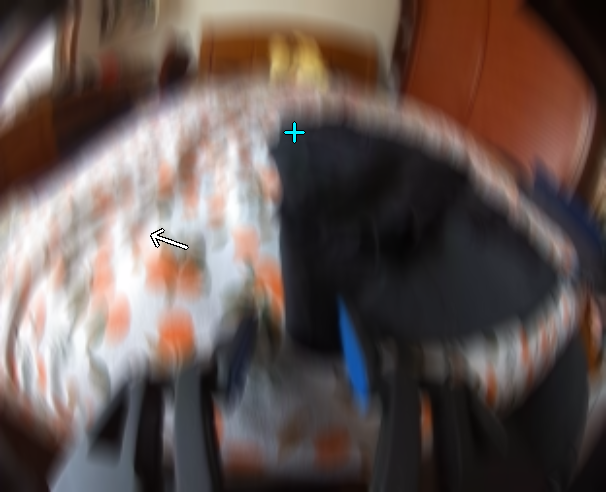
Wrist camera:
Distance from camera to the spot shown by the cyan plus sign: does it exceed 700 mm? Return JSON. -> {"value": false}
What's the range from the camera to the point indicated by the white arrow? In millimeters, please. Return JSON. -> {"value_mm": 179}
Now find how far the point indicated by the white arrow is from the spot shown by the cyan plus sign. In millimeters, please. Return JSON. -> {"value_mm": 293}
